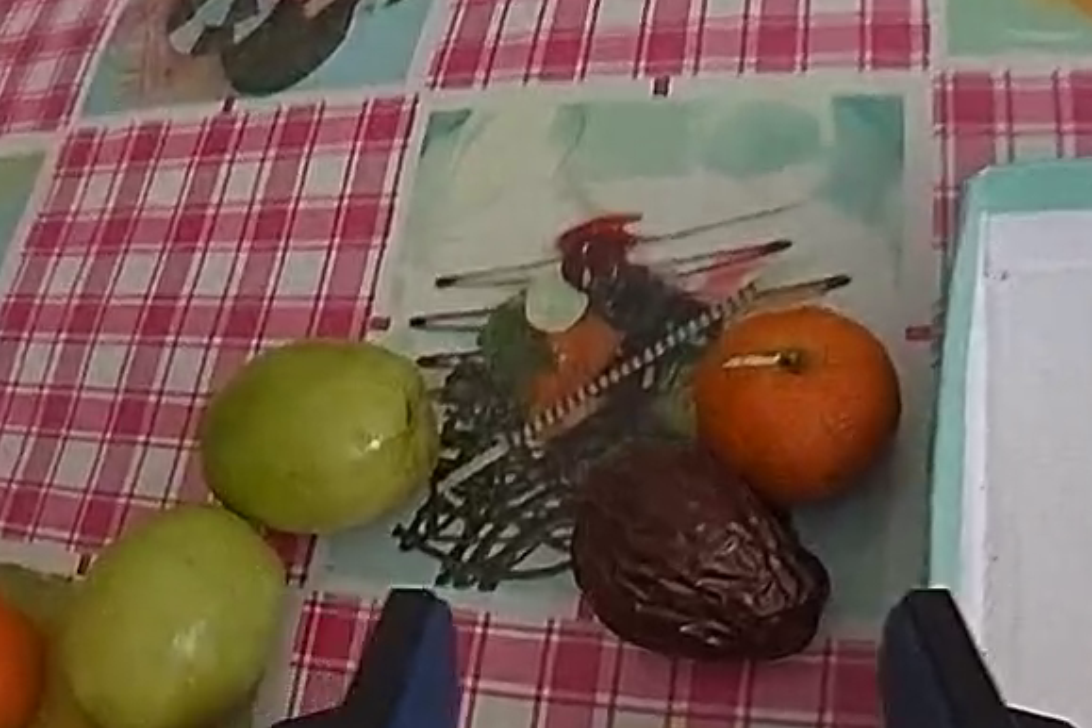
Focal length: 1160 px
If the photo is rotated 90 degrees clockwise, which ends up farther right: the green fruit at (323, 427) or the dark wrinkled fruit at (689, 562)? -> the green fruit
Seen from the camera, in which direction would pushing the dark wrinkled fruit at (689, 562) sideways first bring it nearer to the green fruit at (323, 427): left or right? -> left
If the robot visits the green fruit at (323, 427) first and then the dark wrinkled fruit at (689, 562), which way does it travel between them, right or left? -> right
